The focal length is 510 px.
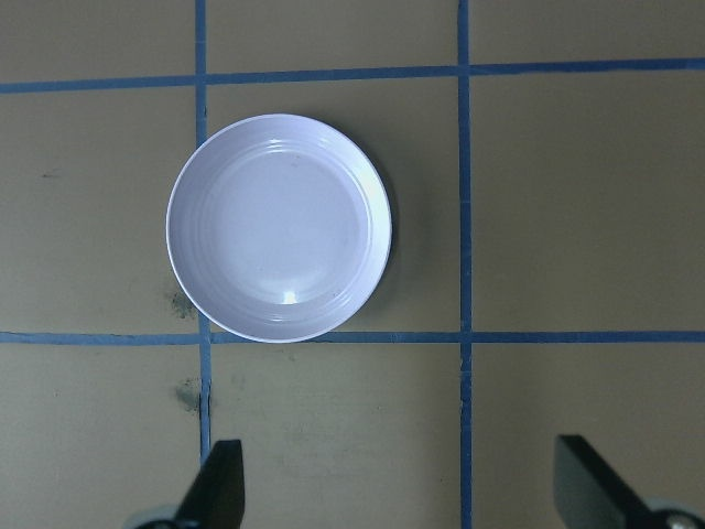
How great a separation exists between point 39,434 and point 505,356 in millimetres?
445

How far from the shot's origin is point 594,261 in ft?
1.466

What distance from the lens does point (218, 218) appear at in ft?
1.523

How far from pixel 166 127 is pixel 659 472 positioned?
541 mm

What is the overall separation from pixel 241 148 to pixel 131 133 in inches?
4.40

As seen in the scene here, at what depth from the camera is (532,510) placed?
1.485 ft

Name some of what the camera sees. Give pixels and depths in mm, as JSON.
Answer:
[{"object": "plate", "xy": [278, 228], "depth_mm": 463}]

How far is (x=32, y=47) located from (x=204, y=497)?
52.6 cm

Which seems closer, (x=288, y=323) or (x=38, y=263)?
(x=288, y=323)

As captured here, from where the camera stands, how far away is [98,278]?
0.479 metres

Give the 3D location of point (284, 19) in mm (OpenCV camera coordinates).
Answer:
(-68, -221, 464)

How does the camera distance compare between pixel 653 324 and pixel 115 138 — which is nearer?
pixel 653 324

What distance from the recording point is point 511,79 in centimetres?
45.1

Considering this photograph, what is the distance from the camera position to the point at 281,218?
46.3 cm

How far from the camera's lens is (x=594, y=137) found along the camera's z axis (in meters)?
0.446

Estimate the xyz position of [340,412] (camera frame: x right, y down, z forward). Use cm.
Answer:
(-1.6, 13.8, 46.4)

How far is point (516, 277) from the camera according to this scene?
0.452 m
